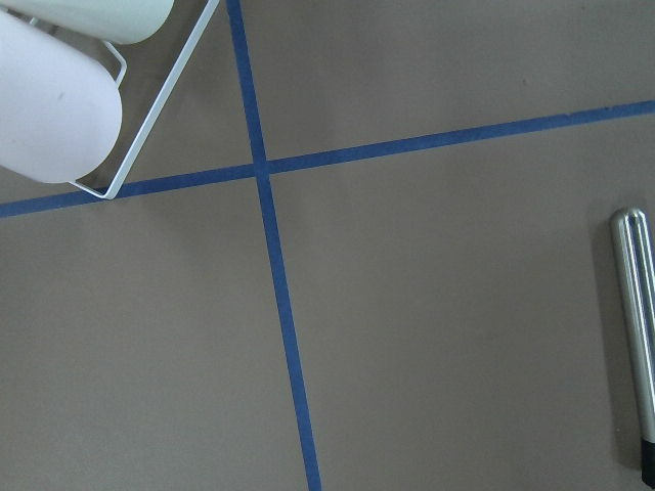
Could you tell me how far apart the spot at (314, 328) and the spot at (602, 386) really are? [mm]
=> 226 mm
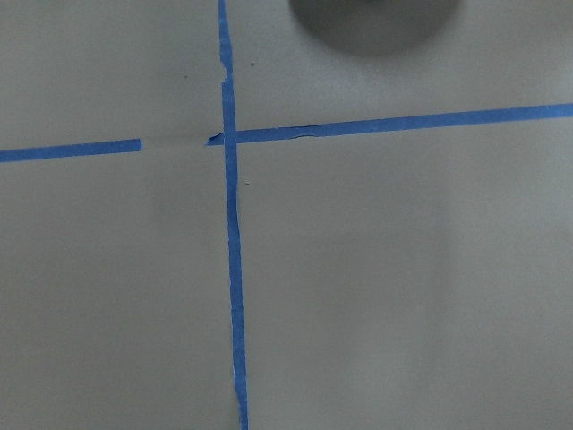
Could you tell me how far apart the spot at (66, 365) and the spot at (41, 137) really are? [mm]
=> 185 mm
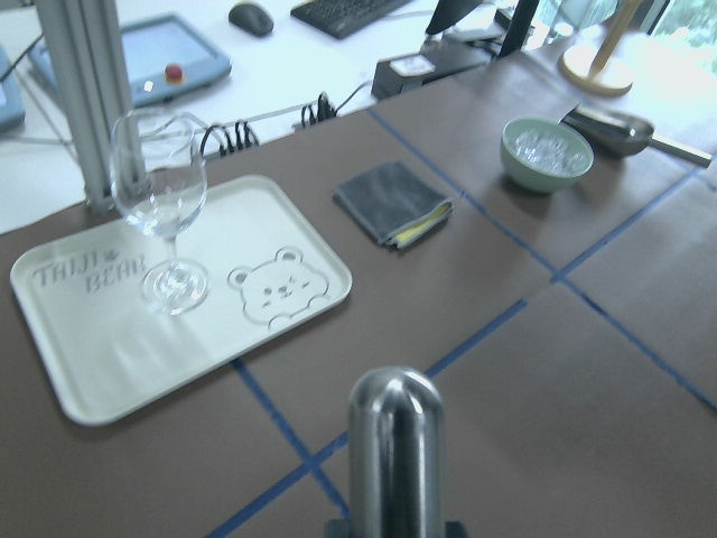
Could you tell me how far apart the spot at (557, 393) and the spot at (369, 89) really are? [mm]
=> 729 mm
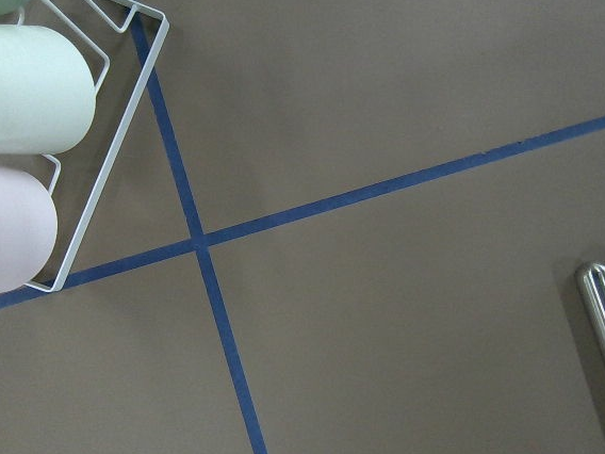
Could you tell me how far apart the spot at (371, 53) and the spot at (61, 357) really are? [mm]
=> 334 mm
